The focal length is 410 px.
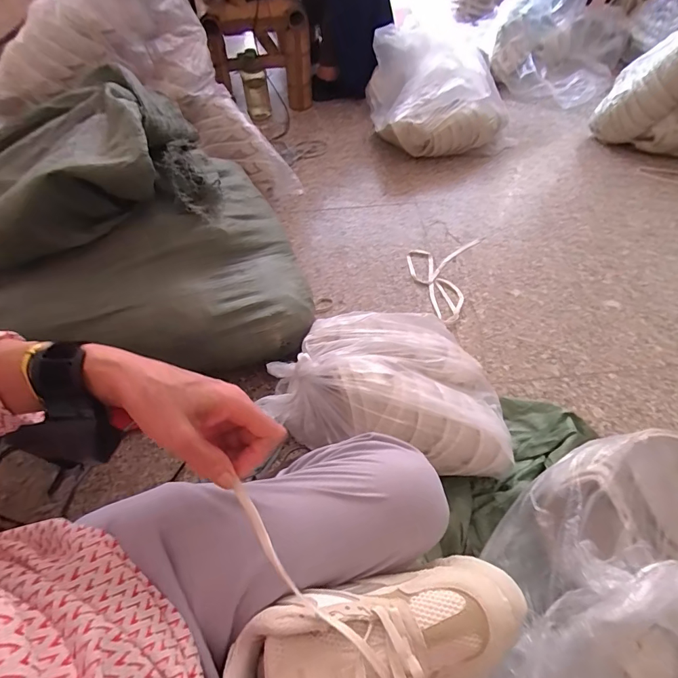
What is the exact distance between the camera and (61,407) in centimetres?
30.6

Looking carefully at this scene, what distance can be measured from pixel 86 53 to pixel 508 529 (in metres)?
1.10

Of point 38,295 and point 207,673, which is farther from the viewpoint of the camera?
point 38,295

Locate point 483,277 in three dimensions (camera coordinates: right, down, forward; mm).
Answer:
(376, -160, 1072)

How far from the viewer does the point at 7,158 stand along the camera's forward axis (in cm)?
66.2

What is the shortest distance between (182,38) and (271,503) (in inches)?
40.55

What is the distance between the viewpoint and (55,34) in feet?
2.25

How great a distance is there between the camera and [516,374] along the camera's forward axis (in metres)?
0.92

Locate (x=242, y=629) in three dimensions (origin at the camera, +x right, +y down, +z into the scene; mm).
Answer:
(-76, 228, 323)

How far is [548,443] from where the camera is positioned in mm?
803

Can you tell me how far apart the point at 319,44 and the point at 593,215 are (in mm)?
1271

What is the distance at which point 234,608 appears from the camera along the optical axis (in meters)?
0.33

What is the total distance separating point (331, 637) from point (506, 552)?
1.542ft

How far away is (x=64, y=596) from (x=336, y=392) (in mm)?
462

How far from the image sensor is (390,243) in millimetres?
1141

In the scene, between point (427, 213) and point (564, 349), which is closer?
point (564, 349)

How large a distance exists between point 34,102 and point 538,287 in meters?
1.12

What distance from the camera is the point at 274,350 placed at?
0.80 m

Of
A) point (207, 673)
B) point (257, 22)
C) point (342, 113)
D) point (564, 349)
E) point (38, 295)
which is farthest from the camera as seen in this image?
point (342, 113)

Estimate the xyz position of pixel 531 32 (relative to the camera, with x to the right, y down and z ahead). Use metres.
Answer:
(0.749, -1.191, 1.601)

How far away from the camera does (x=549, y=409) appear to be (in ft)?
2.75

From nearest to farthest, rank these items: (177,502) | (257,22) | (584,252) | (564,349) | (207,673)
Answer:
1. (207,673)
2. (177,502)
3. (564,349)
4. (584,252)
5. (257,22)

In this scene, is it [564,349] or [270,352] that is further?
[564,349]
